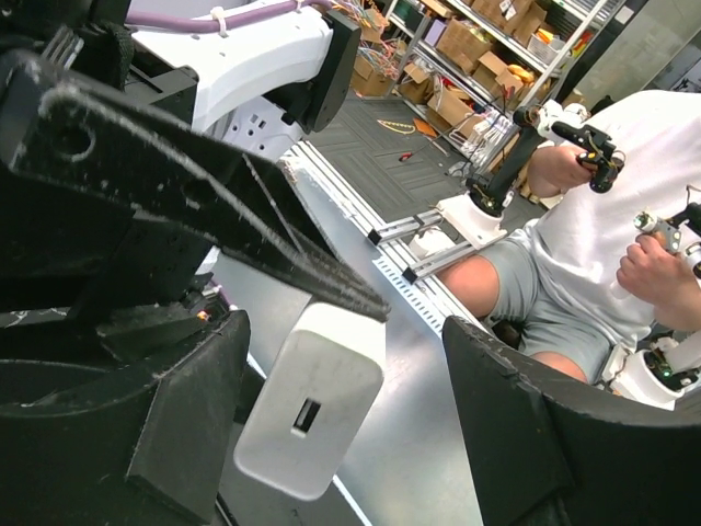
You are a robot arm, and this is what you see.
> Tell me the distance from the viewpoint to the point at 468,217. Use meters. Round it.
1.04 meters
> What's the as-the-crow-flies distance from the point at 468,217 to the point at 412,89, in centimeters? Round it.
322 centimeters
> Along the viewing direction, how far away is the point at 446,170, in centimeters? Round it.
341 centimeters
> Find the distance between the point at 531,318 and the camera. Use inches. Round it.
44 inches
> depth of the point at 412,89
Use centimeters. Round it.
388 centimeters
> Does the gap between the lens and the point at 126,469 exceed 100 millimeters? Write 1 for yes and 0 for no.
0
